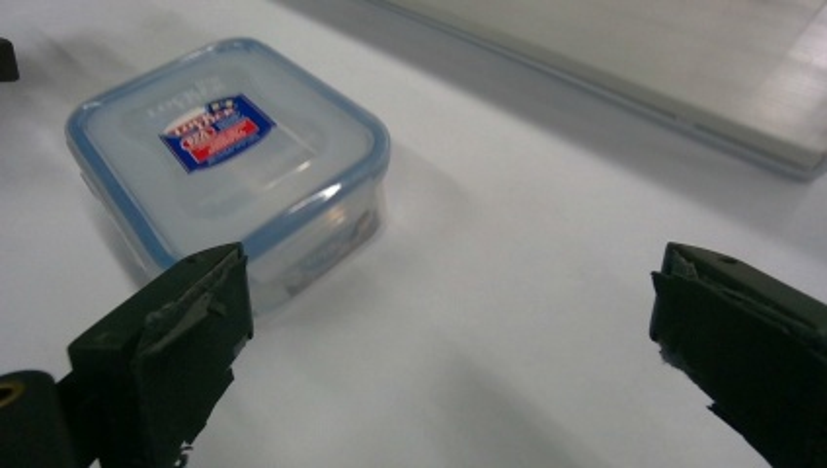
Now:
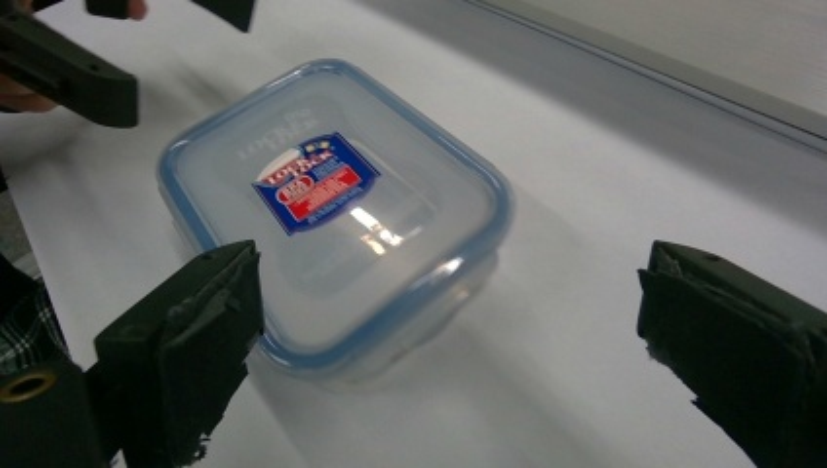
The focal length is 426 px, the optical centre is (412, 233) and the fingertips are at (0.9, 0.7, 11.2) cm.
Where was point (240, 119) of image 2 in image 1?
[153, 85]
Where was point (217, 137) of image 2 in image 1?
[129, 99]
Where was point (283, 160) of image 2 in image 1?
[190, 116]
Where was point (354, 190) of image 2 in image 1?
[251, 137]
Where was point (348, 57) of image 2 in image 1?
[259, 36]
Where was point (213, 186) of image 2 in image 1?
[122, 139]
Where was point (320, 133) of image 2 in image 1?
[226, 95]
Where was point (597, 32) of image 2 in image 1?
[484, 27]
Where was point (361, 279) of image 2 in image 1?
[250, 204]
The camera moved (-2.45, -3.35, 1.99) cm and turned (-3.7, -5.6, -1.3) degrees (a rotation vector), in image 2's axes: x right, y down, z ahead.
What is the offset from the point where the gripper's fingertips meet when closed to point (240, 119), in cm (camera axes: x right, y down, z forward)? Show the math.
In image 1: (153, 85)
Lens distortion: small
Without the rotation = (153, 85) rotated by (3.7, 5.6, 1.3) degrees = (205, 57)
Shift in y = 57 - 119 = -62 px
Pixels from centre = 57 - 233 = -176 px
Depth = (focal length * move down - pixels from centre * move ahead) / shift = (426 * (-3.35) - (-176) * 1.99) / (-62) = (-1427.1 - (-350.24)) / (-62) = -1076.86 / (-62) = 17.4 cm
Right of the camera = (x - centre x) * depth / focal length = (240 - 412) * 17.4 / 426 = -7.0 cm
Down from the camera = (y - centre y) * depth / focal length = (119 - 233) * 17.4 / 426 = -4.7 cm
Offset = (right, down, depth) - fingertips = (-7.0, -4.7, 17.4) - (0.9, 0.7, 11.2) = (-7.9, -5.4, 6.2) cm
Would the fingertips close on that exact spot? no
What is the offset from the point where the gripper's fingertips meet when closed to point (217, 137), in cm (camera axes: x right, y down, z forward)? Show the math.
In image 1: (129, 99)
Lens distortion: small
Without the rotation = (129, 99) rotated by (3.7, 5.6, 1.3) degrees = (183, 71)
Shift in y = 71 - 137 = -66 px
Pixels from centre = 71 - 233 = -162 px
Depth = (focal length * move down - pixels from centre * move ahead) / shift = (426 * (-3.35) - (-162) * 1.99) / (-66) = (-1427.1 - (-322.38)) / (-66) = -1104.72 / (-66) = 16.7 cm
Right of the camera = (x - centre x) * depth / focal length = (217 - 412) * 16.7 / 426 = -7.6 cm
Down from the camera = (y - centre y) * depth / focal length = (137 - 233) * 16.7 / 426 = -3.8 cm
Offset = (right, down, depth) - fingertips = (-7.6, -3.8, 16.7) - (0.9, 0.7, 11.2) = (-8.5, -4.5, 5.5) cm
Would the fingertips close on that exact spot? no
